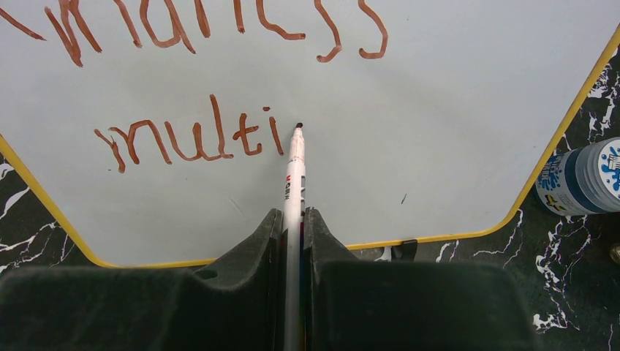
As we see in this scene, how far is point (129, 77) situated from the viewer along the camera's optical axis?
6.32 inches

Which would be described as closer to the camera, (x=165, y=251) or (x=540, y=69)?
(x=540, y=69)

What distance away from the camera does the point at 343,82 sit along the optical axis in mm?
175

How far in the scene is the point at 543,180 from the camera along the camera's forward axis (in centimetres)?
31.7

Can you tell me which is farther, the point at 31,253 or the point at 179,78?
the point at 31,253

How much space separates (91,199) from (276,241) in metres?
0.169

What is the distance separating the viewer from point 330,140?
0.653 feet

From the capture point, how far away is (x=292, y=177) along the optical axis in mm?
156

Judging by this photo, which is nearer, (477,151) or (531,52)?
(531,52)

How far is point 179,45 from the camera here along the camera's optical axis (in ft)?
0.502

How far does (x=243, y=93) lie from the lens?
17.3 centimetres

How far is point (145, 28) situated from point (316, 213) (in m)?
0.117

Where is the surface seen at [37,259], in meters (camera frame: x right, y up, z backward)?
(-0.235, -0.069, -0.270)

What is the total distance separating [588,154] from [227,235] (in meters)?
0.318

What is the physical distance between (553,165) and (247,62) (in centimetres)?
31.4

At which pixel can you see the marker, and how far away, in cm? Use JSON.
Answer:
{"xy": [294, 175], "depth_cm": 15.6}

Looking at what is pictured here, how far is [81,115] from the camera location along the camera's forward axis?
0.170 meters

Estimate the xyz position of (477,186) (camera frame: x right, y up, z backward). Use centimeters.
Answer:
(12.7, -0.6, -24.1)
